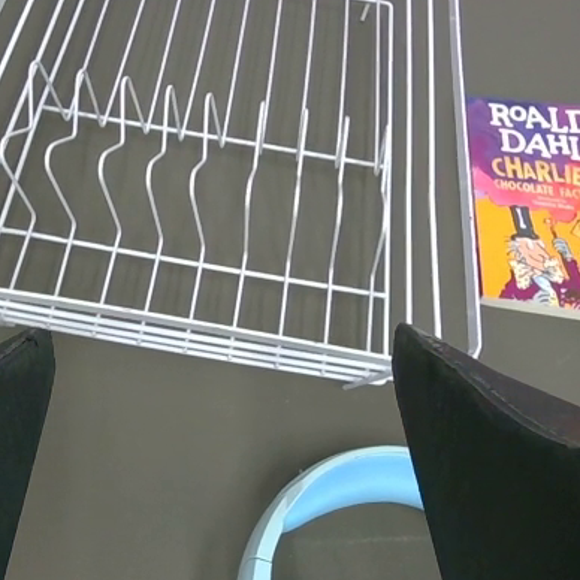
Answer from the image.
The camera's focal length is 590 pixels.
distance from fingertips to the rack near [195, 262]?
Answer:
Around 27.5 centimeters to the rack near [195, 262].
